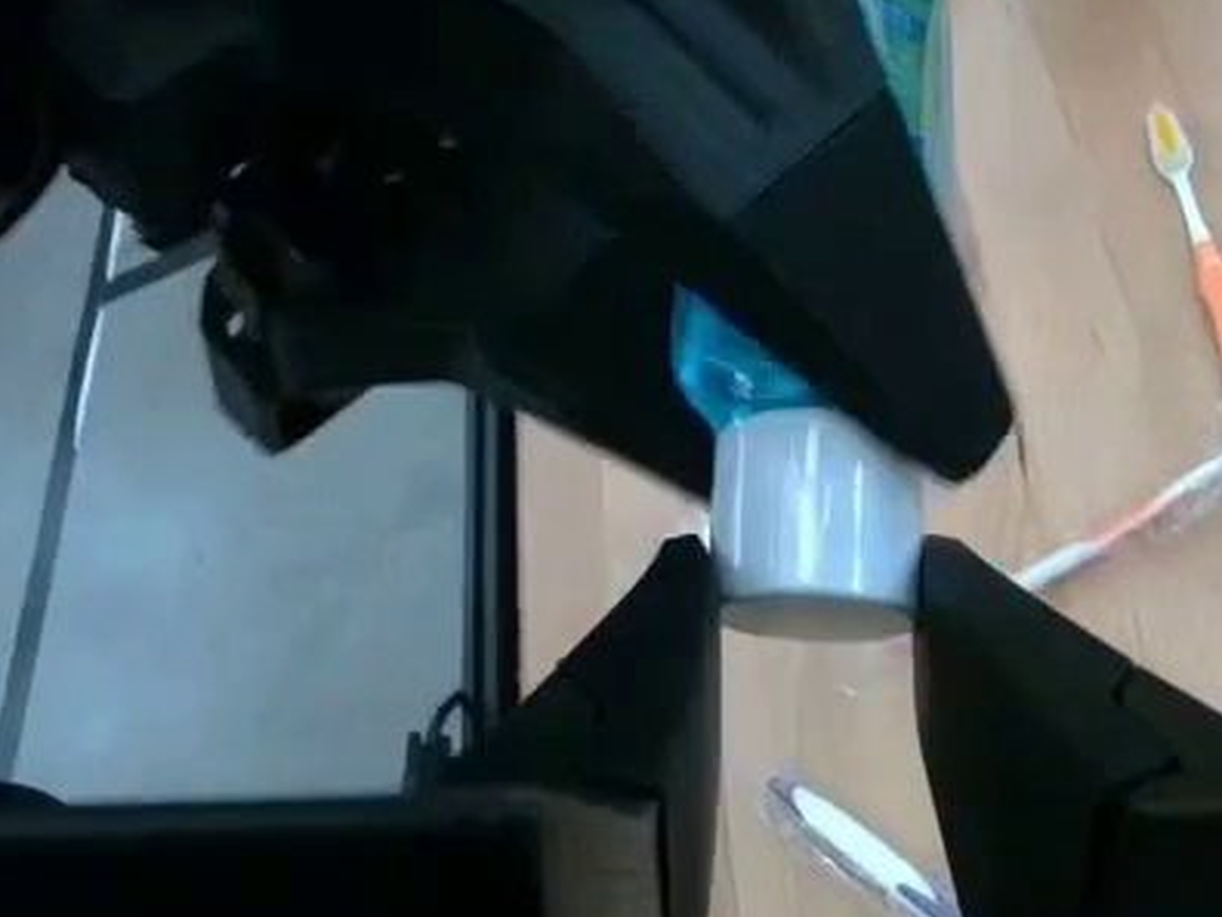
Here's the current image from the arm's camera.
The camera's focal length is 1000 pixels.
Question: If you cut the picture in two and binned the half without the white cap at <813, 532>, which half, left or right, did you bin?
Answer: left

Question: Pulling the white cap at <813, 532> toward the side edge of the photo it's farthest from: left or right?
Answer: left

